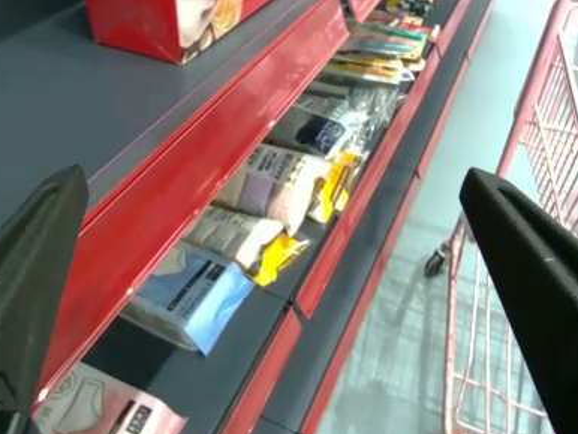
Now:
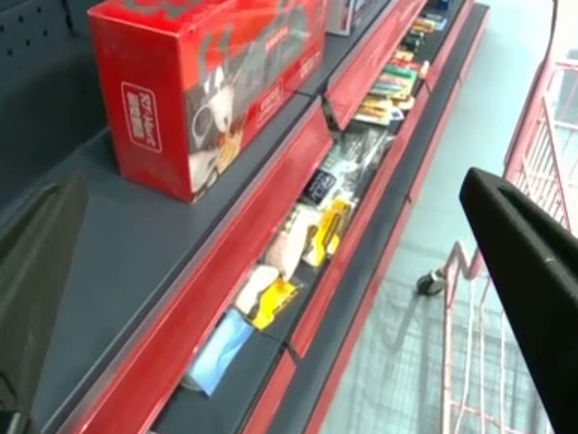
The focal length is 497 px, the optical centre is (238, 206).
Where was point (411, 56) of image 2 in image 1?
[420, 21]
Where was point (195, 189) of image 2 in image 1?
[185, 44]
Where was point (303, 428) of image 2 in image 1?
[308, 405]
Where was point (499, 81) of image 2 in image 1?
[507, 62]
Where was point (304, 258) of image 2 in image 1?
[310, 213]
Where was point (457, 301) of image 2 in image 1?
[462, 277]
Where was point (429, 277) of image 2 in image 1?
[436, 257]
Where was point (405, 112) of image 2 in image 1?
[415, 74]
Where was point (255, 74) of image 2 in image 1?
out of view
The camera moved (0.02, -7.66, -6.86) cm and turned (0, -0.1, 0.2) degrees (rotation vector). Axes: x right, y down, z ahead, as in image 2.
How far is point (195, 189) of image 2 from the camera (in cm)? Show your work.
Match in image 1: (185, 44)
Lens distortion: small
Corrected for the turn = (185, 44) rotated by (0, 0.1, -0.2) degrees = (185, 44)
Shift in y = 44 - 189 = -145 px
Pixels from centre = 44 - 206 = -162 px
Depth = (focal length · move down - pixels from centre · move ahead) / shift = (497 · (-7.66) - (-162) · (-6.86)) / (-145) = (-3807.02 - 1111.32) / (-145) = -4918.34 / (-145) = 33.9 cm
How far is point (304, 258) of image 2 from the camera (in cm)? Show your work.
Match in image 1: (310, 213)
Lens distortion: small
Corrected for the turn = (310, 213) rotated by (0, 0.1, -0.2) degrees = (311, 213)
Shift in y = 213 - 258 = -45 px
Pixels from centre = 213 - 206 = 7 px
Depth = (focal length · move down - pixels from centre · move ahead) / shift = (497 · (-7.66) - 7 · (-6.86)) / (-45) = (-3807.02 - (-48.02)) / (-45) = -3759 / (-45) = 83.5 cm
